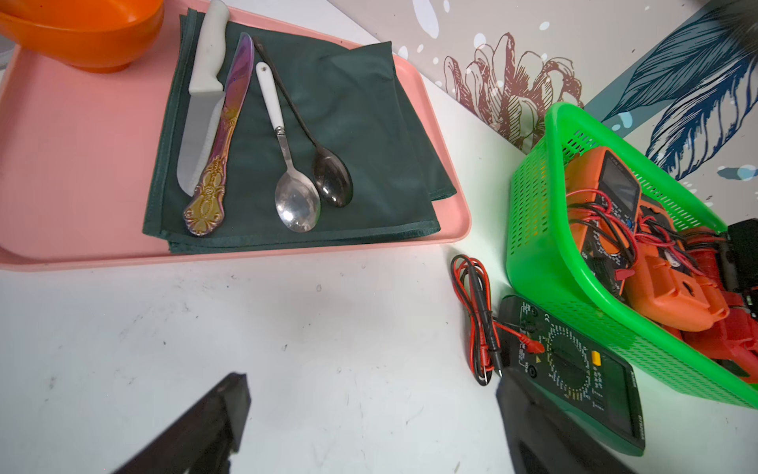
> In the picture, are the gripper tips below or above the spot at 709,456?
above
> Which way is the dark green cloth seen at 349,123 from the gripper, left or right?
left
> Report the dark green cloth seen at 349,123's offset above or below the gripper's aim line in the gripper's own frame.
up by 5.6 cm
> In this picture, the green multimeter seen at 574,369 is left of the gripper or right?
right
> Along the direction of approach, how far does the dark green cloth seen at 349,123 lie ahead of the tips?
24.7 cm
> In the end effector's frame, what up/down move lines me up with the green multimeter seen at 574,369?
down by 13.9 cm
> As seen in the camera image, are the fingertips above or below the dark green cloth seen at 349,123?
below
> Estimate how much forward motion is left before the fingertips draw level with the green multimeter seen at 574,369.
11.0 cm
